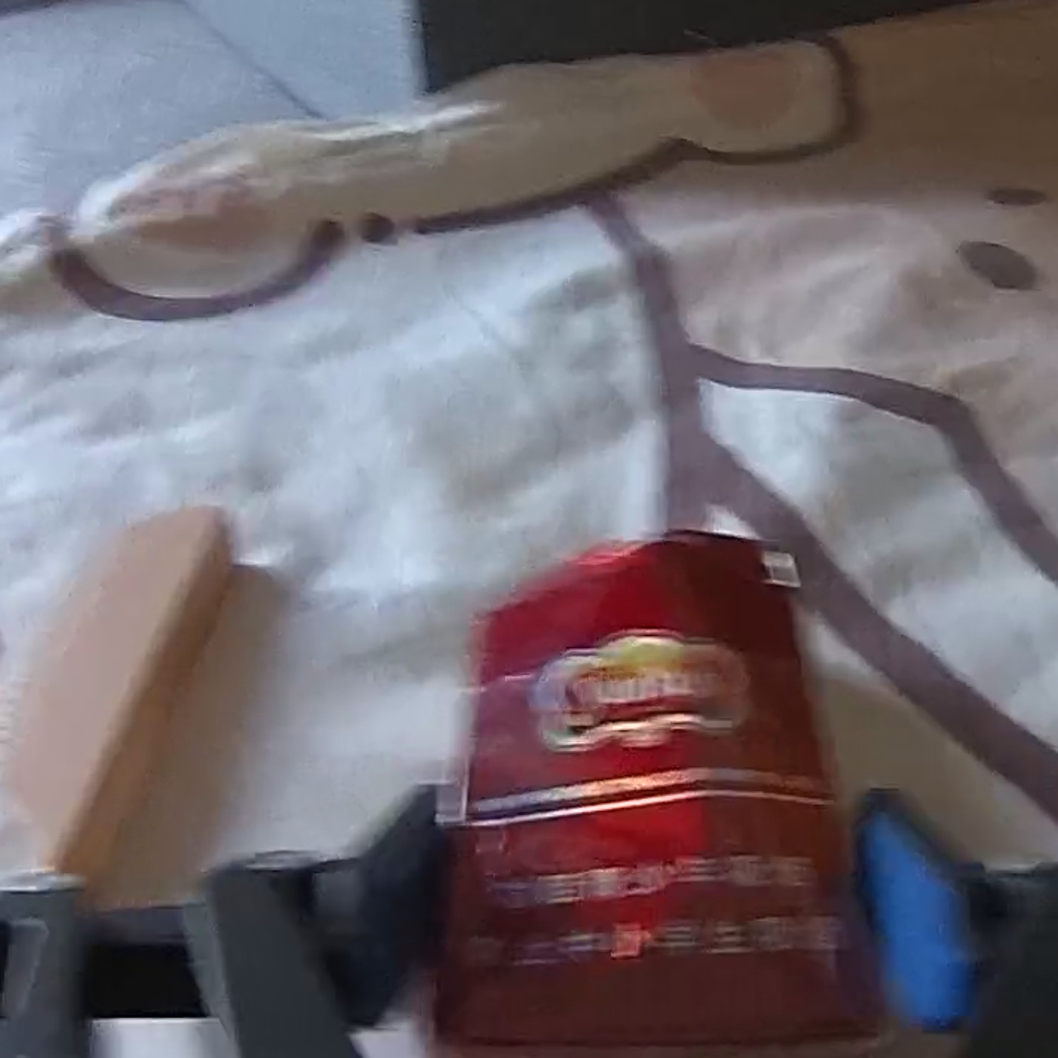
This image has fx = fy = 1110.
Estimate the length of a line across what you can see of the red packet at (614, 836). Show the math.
Actual size ≈ 4.9 cm
Endpoints: (453, 867), (836, 794)
Size in the image = √((836 - 453)² + (867 - 794)²) = 390 px
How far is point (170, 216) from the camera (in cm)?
31.2
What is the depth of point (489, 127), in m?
0.36
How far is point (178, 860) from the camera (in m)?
0.16
